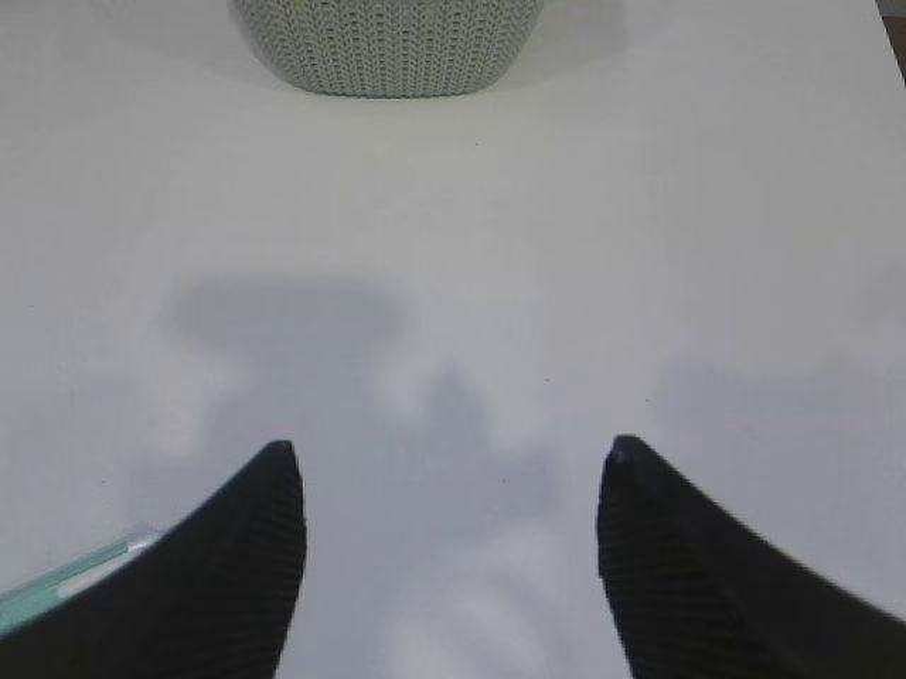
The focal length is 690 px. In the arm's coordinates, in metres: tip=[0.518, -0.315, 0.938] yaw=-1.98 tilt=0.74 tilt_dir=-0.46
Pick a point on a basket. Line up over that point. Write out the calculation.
Basket: at (357, 48)
Going straight down, the gripper lands at: (422, 502)
Offset right in the picture ≈ -0.029 m
Offset up in the picture ≈ 0.191 m
Picture right, in the arm's axes = (cos(yaw), sin(yaw)) = (cos(-1.98), sin(-1.98)) = (-0.398, -0.917)
Picture up, in the arm's axes = (-sin(yaw), cos(yaw)) = (0.917, -0.398)
Move = offset right × picture right + offset up × picture up = -0.029 × (-0.398, -0.917) + 0.191 × (0.917, -0.398) = (0.187, -0.049) m
Target = tip + move = (0.518, -0.315) + (0.187, -0.049) = (0.705, -0.364) m
Length of the move = √(0.187² + (-0.049)²) = 0.193 m
Lined up before the move (within 0.02 m)? 0.193 ≥ 0.02, so no
